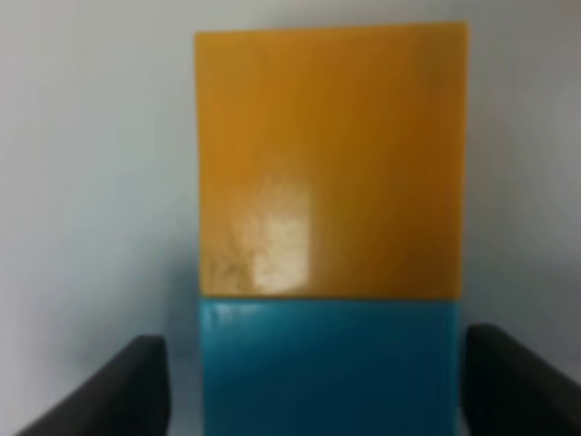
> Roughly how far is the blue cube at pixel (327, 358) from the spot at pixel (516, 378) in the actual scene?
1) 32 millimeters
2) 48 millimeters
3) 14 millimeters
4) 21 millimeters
1) 32 millimeters
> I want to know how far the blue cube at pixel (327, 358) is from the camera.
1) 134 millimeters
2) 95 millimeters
2) 95 millimeters
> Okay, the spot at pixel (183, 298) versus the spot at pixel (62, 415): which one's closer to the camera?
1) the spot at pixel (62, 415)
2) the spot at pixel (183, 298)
1) the spot at pixel (62, 415)
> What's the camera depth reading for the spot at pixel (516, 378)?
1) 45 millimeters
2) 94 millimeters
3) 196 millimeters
2) 94 millimeters
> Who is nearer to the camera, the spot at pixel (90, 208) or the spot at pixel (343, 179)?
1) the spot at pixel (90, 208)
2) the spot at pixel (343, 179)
2) the spot at pixel (343, 179)
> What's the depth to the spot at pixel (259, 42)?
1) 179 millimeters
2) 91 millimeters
2) 91 millimeters
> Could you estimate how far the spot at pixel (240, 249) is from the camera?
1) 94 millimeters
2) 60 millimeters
1) 94 millimeters
